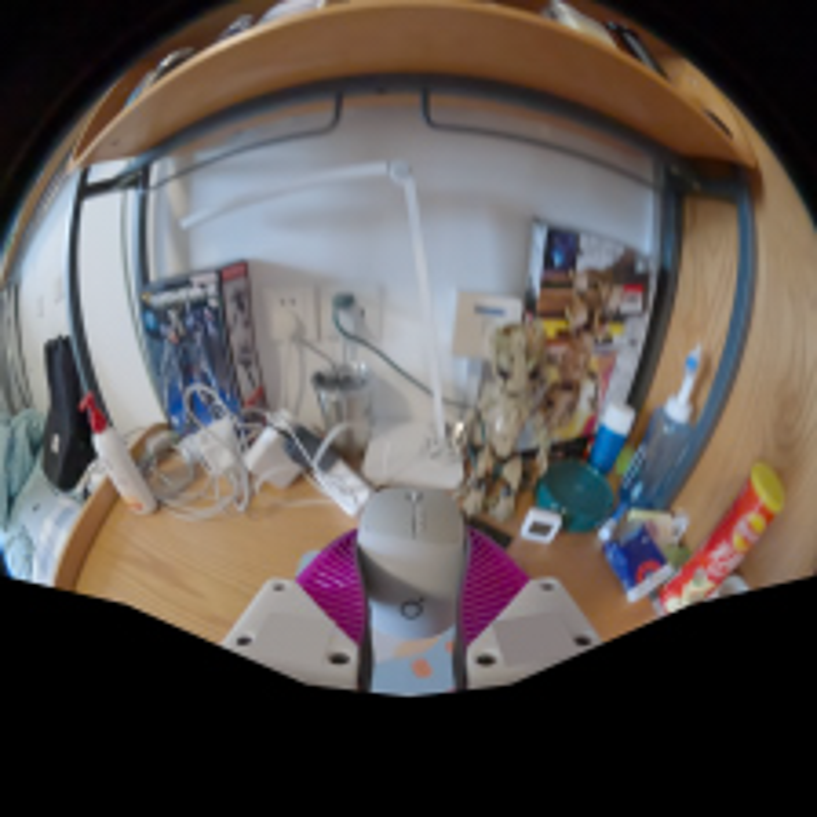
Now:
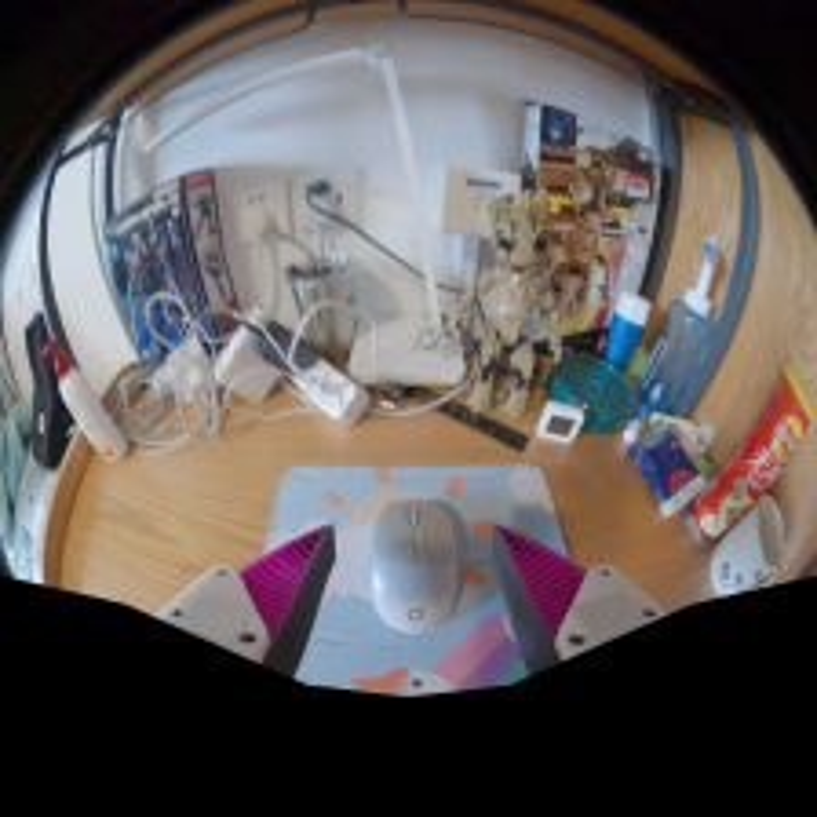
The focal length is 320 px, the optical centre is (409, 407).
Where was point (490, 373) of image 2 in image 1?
[483, 484]
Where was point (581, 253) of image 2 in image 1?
[574, 371]
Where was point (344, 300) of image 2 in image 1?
[362, 412]
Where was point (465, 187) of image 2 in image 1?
[472, 314]
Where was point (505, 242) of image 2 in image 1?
[503, 372]
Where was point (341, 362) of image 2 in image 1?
[356, 462]
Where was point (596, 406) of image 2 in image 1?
[575, 510]
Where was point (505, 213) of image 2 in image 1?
[504, 348]
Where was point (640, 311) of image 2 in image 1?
[623, 422]
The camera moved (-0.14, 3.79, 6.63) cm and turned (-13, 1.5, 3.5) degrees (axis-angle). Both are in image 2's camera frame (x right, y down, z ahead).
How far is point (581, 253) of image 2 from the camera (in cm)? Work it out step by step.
Match in image 1: (574, 371)
Lens distortion: too large to triangulate
Estimated depth ≈ 32.0 cm
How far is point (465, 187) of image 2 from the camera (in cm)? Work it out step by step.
Match in image 1: (472, 314)
Lens distortion: too large to triangulate
Estimated depth ≈ 29.3 cm
